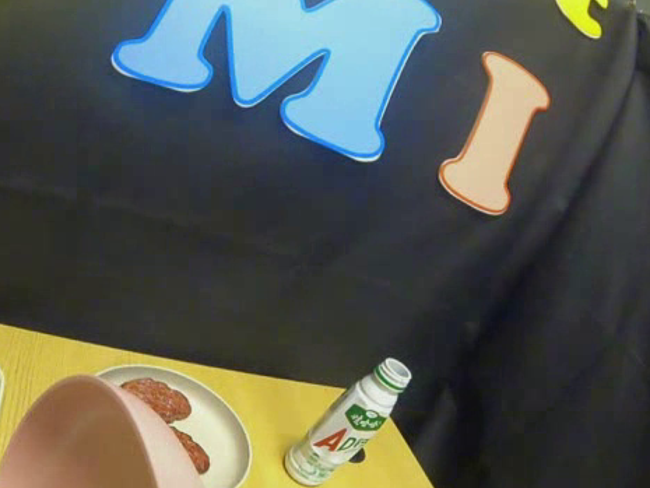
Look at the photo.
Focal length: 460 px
Does the small white bottle at column 345, row 422 sit beyond the 0.74 meters mark from the camera?
no
Work out how far pixel column 175, row 464 is from the camera's viewpoint. (in metres)
0.109 meters
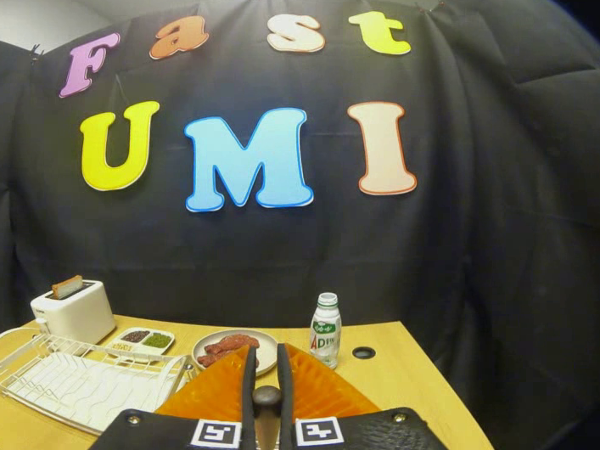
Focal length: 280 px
Does the small square marker at column 215, row 433 sit beyond the 0.022 meters mark from the camera?
yes
Work out how far pixel column 325, row 33 is from the camera's viewpoint. (in metres)
0.687 meters
